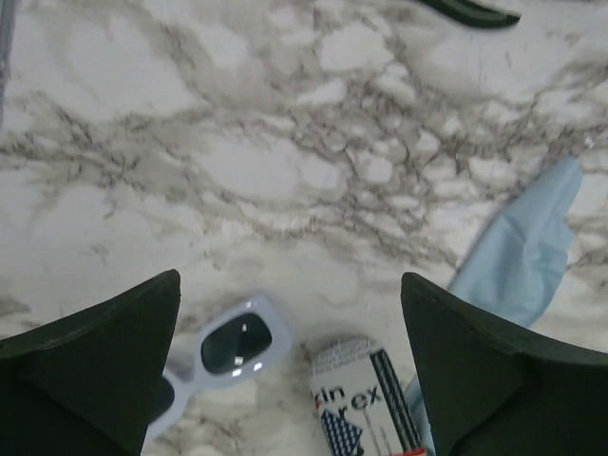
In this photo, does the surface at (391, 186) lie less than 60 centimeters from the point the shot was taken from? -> Yep.
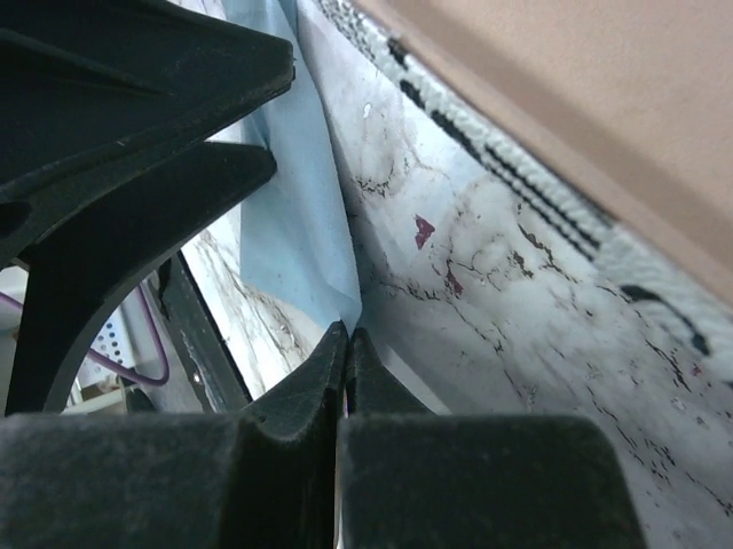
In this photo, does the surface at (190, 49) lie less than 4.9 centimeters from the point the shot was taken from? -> Nope.
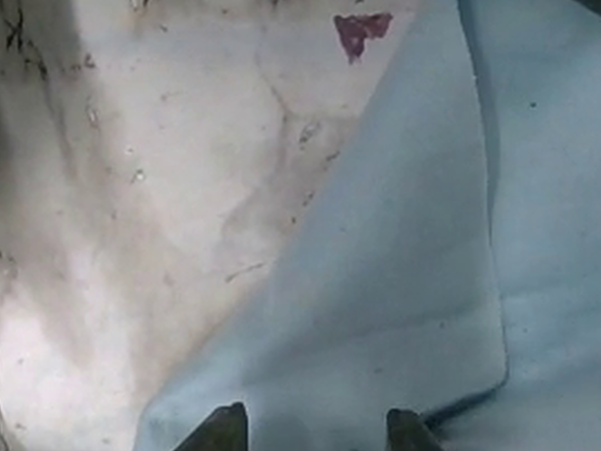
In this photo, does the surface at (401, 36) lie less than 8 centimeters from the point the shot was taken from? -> Nope.
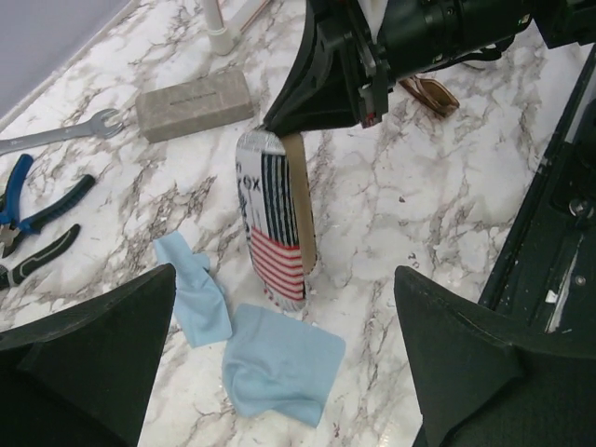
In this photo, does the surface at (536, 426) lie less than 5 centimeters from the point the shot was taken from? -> Nope.
